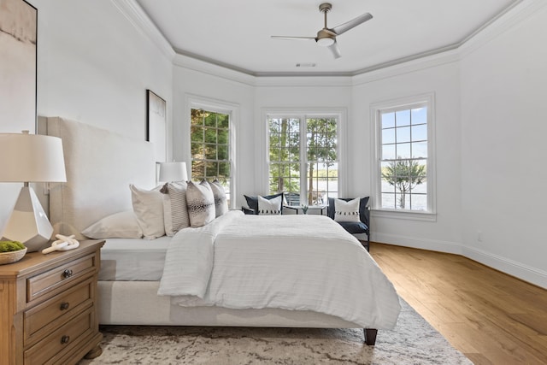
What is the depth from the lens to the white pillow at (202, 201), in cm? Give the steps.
Edges: (192, 181), (197, 227)
Real size across the line of sight ≈ 36.6 cm
Apparent size = √((197 - 192)² + (227 - 181)²) = 46 px
Focal length ≈ 300 px
Distance from the camera = focal length × real size / apparent size = 300 × 36.6 / 46 = 238.7 cm
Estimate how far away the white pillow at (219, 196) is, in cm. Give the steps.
Edges: (216, 179), (223, 214)
Real size across the line of sight ≈ 36.0 cm
Apparent size = √((223 - 216)² + (214 - 179)²) = 36 px
Distance from the camera = focal length × real size / apparent size = 300 × 36.0 / 36 = 300.0 cm
